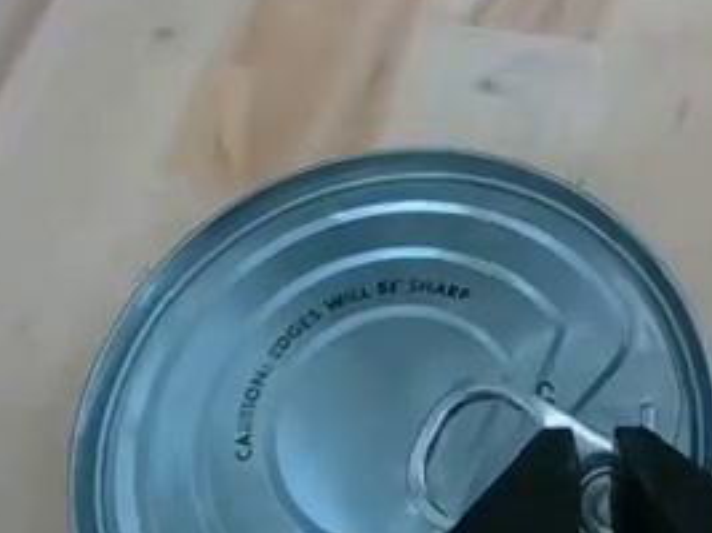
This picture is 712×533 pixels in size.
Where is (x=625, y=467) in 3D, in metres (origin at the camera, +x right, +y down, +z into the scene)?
(0.030, 0.022, 0.091)

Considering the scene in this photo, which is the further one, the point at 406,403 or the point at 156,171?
the point at 156,171

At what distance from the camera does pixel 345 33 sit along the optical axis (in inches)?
7.45

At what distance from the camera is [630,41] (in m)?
0.173

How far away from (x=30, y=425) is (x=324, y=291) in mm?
65

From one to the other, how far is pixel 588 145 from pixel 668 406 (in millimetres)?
67

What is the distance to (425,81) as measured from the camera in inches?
7.03

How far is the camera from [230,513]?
11.7 cm

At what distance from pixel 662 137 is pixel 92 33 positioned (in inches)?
4.89

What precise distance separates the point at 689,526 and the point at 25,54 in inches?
7.04

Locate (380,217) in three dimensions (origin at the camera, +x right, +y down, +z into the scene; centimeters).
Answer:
(0.4, -0.7, 12.8)

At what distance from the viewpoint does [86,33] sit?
20.5cm

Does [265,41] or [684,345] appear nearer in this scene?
[684,345]

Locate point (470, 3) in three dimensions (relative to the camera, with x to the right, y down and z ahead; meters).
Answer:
(0.025, -0.055, 0.186)

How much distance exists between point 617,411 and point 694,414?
0.034ft

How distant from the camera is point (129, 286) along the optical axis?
170 mm

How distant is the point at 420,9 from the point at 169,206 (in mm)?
66

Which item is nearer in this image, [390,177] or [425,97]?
[390,177]

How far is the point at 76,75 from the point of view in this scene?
0.199 metres

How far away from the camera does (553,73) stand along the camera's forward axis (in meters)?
0.173

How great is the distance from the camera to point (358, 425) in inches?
4.71
